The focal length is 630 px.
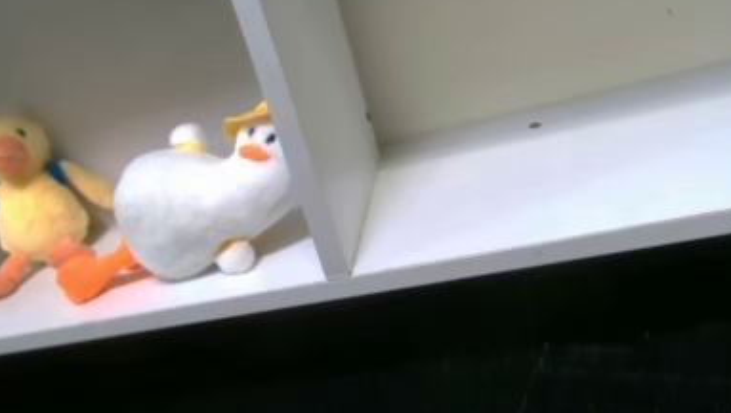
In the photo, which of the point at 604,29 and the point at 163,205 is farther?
the point at 604,29

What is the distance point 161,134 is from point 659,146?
1.107 ft

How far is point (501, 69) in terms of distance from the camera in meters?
0.469

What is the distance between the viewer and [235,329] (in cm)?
48.1

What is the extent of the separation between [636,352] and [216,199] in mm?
243

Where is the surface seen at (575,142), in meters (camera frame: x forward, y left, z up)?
(0.400, -0.129, 0.038)

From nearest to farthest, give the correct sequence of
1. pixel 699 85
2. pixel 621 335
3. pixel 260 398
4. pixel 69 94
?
pixel 621 335 → pixel 260 398 → pixel 699 85 → pixel 69 94

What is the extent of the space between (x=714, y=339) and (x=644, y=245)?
0.091 metres

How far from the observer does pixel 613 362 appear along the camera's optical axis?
0.343 meters

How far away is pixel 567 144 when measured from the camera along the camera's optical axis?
40.0 centimetres

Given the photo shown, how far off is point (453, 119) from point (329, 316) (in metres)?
0.176

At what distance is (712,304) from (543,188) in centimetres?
12.1

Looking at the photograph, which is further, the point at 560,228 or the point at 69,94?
the point at 69,94

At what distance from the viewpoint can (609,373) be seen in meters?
0.336

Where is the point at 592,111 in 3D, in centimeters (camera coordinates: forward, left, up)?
(43.9, -15.2, 6.3)

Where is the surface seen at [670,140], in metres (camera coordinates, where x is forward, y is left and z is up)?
(0.365, -0.170, 0.036)

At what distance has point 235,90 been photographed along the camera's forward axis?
0.455 meters

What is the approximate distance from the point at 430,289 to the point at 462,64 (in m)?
0.165

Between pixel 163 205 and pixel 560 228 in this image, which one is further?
pixel 163 205

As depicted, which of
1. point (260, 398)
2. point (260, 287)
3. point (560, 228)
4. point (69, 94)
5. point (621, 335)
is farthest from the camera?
point (69, 94)

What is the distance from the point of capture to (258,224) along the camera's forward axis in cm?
34.9

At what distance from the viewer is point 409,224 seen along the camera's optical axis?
13.88 inches

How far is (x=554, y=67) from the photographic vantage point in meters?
0.466
